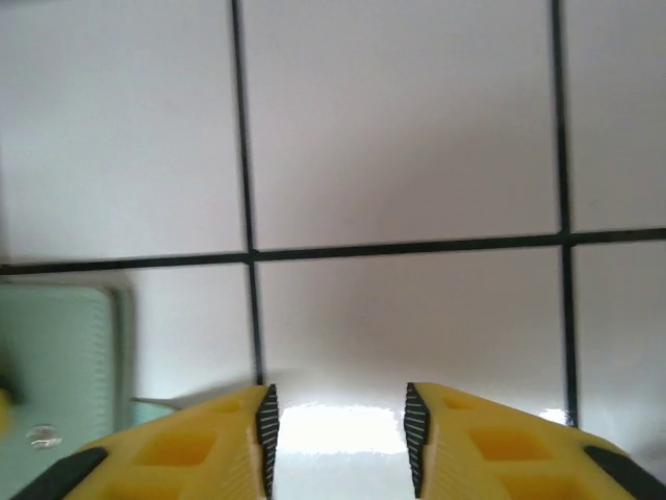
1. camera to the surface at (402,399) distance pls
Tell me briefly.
Somewhere near 133 mm.
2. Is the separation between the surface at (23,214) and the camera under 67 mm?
nope
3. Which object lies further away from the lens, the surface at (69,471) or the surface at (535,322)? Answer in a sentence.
I think the surface at (535,322).
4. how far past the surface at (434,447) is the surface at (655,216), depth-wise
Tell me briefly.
Approximately 45 mm.
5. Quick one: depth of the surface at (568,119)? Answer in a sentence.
The camera is 122 mm from the surface at (568,119).
